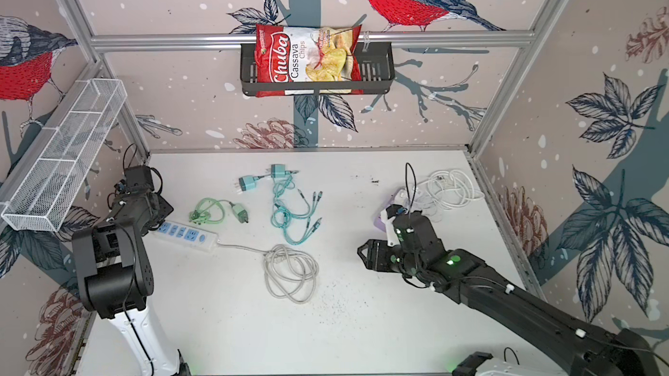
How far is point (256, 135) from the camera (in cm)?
125.4
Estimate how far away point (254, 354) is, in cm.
81.2
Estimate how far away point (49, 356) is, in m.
0.796
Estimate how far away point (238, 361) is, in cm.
80.2
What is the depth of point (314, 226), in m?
1.037
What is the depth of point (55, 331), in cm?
82.2
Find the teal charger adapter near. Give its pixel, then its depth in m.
(246, 183), 1.118 m
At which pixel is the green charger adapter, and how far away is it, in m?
(241, 214), 1.025 m
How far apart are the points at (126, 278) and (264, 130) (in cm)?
80.4
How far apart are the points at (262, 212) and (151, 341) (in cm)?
52.4
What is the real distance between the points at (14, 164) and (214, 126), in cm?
60.7
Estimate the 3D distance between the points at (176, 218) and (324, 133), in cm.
58.1
